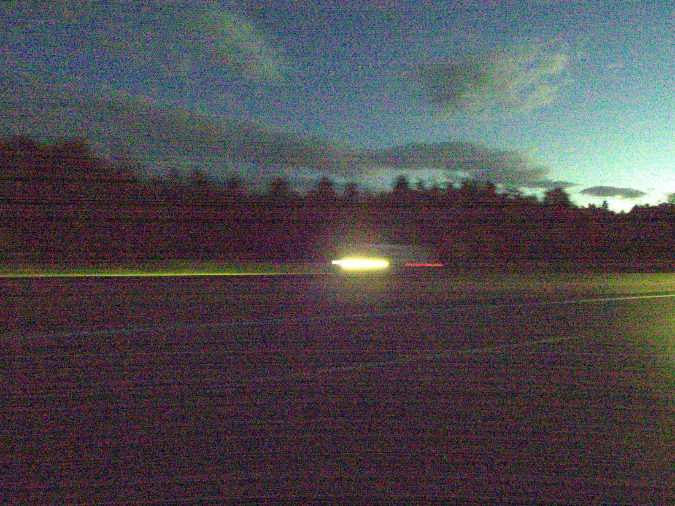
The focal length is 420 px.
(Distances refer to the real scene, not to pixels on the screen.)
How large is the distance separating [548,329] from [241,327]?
19.6 ft

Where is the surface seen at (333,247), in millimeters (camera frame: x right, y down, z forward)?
(-374, -561, 41438)

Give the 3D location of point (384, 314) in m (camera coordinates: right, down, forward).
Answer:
(1.11, 1.37, 9.52)

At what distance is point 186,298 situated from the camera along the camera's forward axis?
9.17 metres

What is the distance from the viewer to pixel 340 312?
9.73 metres

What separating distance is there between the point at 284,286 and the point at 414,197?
2124 inches

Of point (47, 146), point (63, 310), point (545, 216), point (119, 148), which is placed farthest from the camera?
point (545, 216)

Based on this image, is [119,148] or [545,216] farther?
[545,216]

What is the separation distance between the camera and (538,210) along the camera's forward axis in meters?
72.4

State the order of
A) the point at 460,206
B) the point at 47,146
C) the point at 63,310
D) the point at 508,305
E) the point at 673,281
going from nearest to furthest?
the point at 63,310, the point at 508,305, the point at 673,281, the point at 47,146, the point at 460,206

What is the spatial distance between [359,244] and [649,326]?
3805 centimetres

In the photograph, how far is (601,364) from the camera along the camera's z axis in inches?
215

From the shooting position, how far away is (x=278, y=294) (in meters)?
10.1

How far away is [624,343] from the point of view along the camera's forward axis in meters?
6.81

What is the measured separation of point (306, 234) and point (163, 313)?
49.3m

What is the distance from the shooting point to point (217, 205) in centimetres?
5261

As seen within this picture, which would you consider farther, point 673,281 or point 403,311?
point 673,281

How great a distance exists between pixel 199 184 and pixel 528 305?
53182mm

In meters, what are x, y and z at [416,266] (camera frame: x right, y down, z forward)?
(5.03, 0.83, 26.14)

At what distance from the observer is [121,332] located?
7.32m

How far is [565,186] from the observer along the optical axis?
7674 centimetres

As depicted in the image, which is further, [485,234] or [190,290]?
[485,234]

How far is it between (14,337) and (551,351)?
27.3ft
